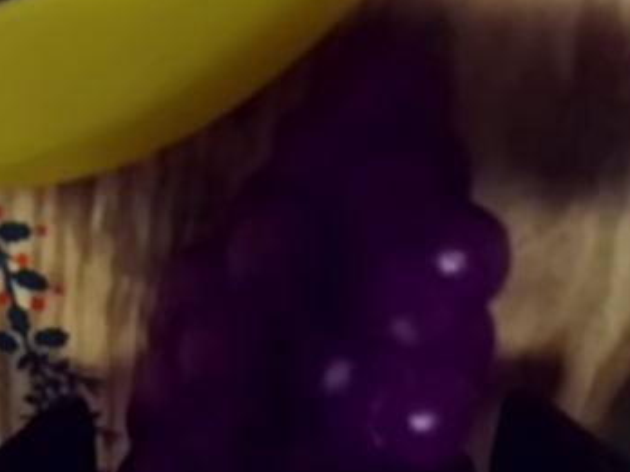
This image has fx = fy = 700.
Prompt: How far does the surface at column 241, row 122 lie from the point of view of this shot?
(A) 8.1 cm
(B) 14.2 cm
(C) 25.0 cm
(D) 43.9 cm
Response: B

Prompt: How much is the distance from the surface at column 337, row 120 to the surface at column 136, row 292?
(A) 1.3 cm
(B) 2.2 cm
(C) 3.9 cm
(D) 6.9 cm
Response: D

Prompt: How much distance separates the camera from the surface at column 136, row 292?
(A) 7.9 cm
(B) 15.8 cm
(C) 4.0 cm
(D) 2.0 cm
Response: B

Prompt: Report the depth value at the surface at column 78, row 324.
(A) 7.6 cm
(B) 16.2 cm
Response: B

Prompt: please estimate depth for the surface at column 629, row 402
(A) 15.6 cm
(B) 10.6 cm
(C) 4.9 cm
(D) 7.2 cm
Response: A

